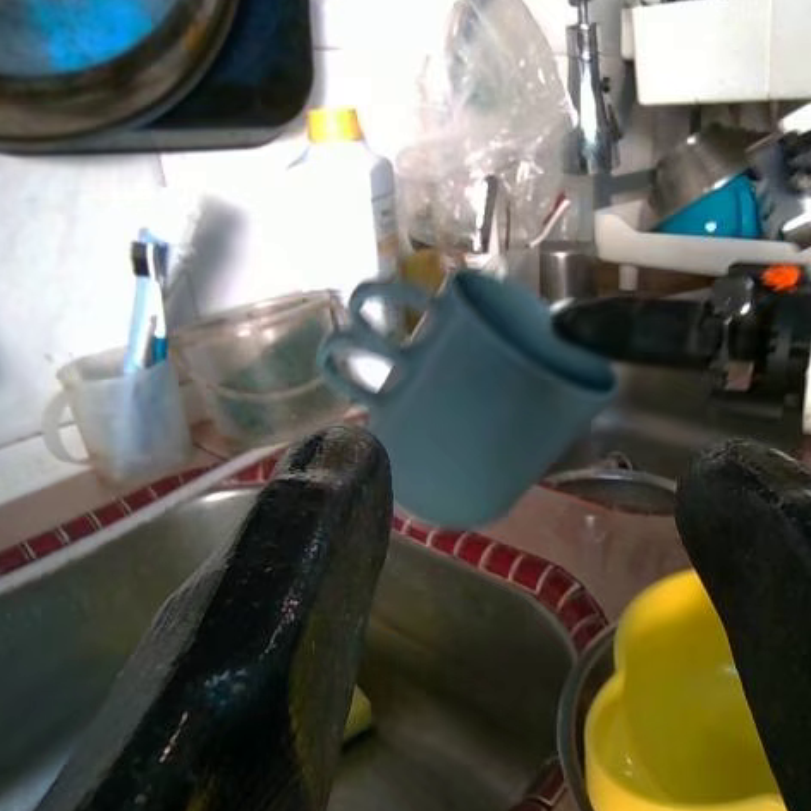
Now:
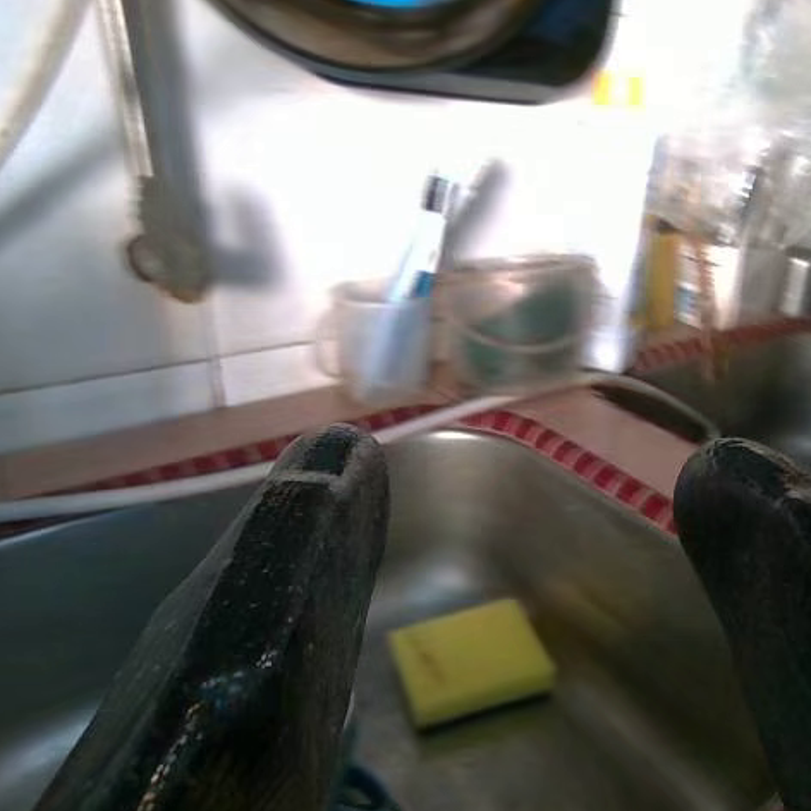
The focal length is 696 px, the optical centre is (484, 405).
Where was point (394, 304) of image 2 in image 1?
[130, 376]
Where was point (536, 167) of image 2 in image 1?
[269, 209]
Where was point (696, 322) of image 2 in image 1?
hidden
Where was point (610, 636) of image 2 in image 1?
[415, 655]
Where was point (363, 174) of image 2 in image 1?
[70, 246]
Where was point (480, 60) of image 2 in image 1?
[168, 114]
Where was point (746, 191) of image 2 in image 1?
[483, 199]
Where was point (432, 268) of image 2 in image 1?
[160, 333]
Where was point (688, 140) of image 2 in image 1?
[416, 160]
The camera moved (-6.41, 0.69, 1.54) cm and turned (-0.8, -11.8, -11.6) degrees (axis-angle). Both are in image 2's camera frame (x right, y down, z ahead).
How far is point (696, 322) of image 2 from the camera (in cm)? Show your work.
Same point in image 1: hidden, so can't triangulate
Depth ≈ 70.1 cm
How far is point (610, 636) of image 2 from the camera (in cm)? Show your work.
Same point in image 1: (415, 655)
Lens distortion: small
Without the rotation = (415, 655) rotated by (0.8, 11.8, 11.6) degrees = (510, 638)
Shift in x = 510 - 610 = -100 px
Pixels from centre = 510 - 484 = 26 px
Depth = (focal length * move right - pixels from centre * move ahead) / shift = (696 * (-6.41) - 26 * 1.54) / (-100) = (-4461.36 - 40.04) / (-100) = -4501.4 / (-100) = 45.0 cm
